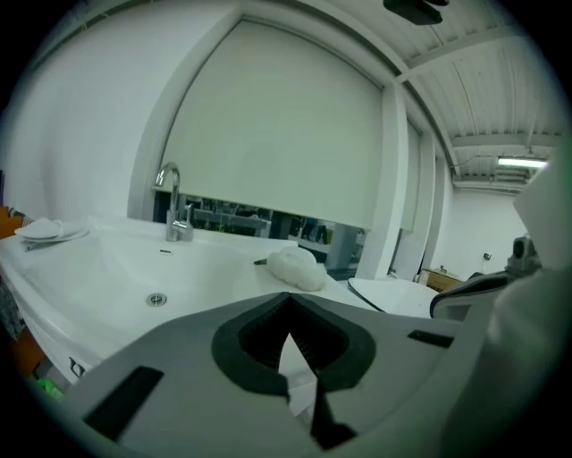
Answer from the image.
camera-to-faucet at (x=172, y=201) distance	38.1 centimeters
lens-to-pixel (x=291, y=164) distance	79.3 centimeters
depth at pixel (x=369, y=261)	121.1 centimeters
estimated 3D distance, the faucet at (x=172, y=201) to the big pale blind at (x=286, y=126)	75.8 centimeters
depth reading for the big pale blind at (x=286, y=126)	72.9 centimeters
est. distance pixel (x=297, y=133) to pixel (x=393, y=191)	101.7 centimeters
